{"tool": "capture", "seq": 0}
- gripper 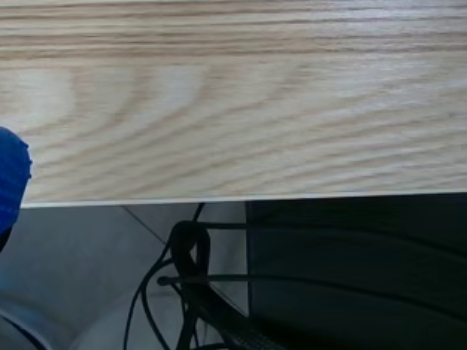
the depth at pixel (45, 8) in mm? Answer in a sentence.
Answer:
In camera coordinates, pixel (45, 8) has a depth of 144 mm.
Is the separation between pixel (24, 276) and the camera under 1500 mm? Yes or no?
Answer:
Yes.
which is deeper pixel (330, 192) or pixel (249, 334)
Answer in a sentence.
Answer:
Of pixel (330, 192) and pixel (249, 334), the camera is farther from pixel (249, 334).
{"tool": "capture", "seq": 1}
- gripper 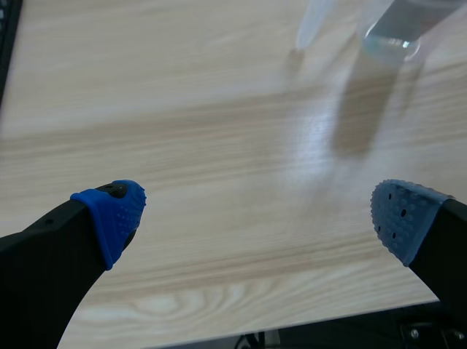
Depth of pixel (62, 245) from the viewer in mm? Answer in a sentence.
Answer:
The range from the camera to pixel (62, 245) is 73 mm.
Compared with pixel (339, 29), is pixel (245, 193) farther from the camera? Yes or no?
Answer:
No.
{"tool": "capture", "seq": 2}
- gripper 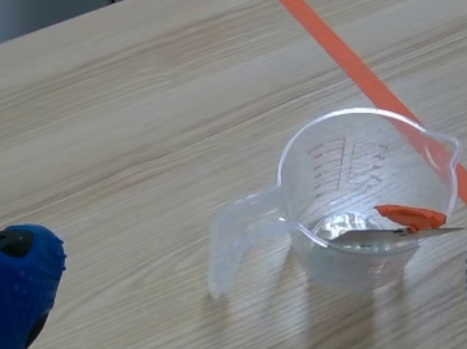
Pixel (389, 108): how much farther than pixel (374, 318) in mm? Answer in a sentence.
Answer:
The front-to-back separation from pixel (374, 318) back to pixel (389, 108) is 110 mm.
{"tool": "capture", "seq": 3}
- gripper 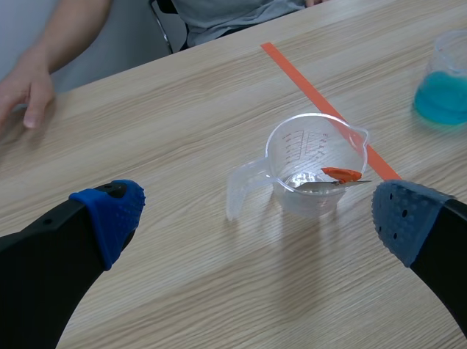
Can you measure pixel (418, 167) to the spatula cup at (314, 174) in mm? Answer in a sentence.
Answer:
Measured point to point, pixel (418, 167) and the spatula cup at (314, 174) are 129 mm apart.
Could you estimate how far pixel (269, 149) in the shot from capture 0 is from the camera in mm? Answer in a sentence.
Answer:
Pixel (269, 149) in the shot from capture 0 appears at a camera distance of 148 mm.
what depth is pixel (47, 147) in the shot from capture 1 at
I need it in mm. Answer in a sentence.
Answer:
The camera sees pixel (47, 147) in the shot from capture 1 at a depth of 270 mm.
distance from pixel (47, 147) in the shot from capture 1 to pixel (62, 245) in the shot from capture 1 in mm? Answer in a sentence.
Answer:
The straight-line distance between pixel (47, 147) in the shot from capture 1 and pixel (62, 245) in the shot from capture 1 is 244 mm.
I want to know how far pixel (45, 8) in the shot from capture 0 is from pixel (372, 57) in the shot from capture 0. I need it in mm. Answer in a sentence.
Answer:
The 3D distance between pixel (45, 8) in the shot from capture 0 and pixel (372, 57) in the shot from capture 0 comes to 84 mm.
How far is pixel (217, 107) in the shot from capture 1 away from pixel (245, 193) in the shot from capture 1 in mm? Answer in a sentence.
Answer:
The distance of pixel (217, 107) in the shot from capture 1 from pixel (245, 193) in the shot from capture 1 is about 89 mm.
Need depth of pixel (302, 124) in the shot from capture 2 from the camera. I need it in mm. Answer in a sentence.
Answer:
The estimated depth of pixel (302, 124) in the shot from capture 2 from the camera is 419 mm.
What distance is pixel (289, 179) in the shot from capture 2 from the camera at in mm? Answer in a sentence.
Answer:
The image puts pixel (289, 179) in the shot from capture 2 at a depth of 297 mm.
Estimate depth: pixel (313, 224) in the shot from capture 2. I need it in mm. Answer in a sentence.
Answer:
Looking through the camera, pixel (313, 224) in the shot from capture 2 is about 357 mm away.
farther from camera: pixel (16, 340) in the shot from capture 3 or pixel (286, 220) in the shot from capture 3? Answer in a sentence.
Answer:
Comparing how far pixel (16, 340) in the shot from capture 3 and pixel (286, 220) in the shot from capture 3 are from the camera, the farther is pixel (286, 220) in the shot from capture 3.
